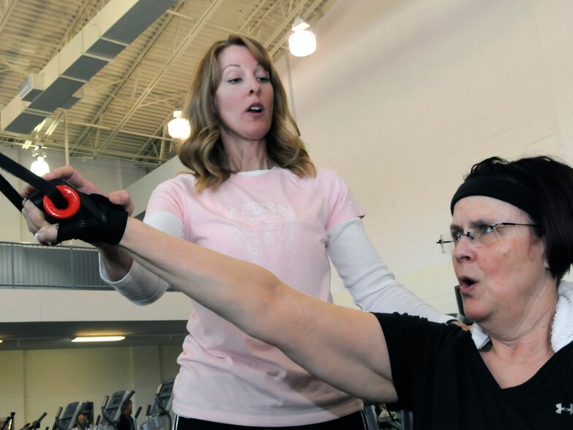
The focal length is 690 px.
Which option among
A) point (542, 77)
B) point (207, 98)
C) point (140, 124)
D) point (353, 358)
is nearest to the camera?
point (353, 358)

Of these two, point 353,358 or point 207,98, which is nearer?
point 353,358

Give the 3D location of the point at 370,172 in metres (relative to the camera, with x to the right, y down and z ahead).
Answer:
(1.25, -0.63, 10.19)

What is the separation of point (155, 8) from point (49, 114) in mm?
3463

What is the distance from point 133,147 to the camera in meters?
16.5

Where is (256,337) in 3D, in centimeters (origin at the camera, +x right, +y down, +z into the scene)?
(-5, 20, 115)

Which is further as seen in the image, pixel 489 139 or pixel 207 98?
pixel 489 139

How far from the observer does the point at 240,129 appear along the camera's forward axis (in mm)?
1688

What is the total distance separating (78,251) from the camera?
1262 centimetres

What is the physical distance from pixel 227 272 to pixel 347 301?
9.84 meters

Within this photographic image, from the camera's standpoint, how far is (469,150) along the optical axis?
344 inches

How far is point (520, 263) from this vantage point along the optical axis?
1313 millimetres

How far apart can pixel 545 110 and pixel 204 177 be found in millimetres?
7085

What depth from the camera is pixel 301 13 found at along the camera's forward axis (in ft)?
38.7

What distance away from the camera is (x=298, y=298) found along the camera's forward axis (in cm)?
121

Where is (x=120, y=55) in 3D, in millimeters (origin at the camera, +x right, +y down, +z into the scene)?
(-3051, -2924, 12699)

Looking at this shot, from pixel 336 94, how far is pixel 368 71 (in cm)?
77

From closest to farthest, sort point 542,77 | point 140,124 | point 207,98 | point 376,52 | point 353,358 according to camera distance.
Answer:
point 353,358 → point 207,98 → point 542,77 → point 376,52 → point 140,124

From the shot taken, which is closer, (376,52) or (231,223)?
(231,223)

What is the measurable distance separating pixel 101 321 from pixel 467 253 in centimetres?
1119

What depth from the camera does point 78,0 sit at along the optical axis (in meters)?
11.1

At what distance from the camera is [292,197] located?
5.32ft

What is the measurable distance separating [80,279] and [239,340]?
1155 cm
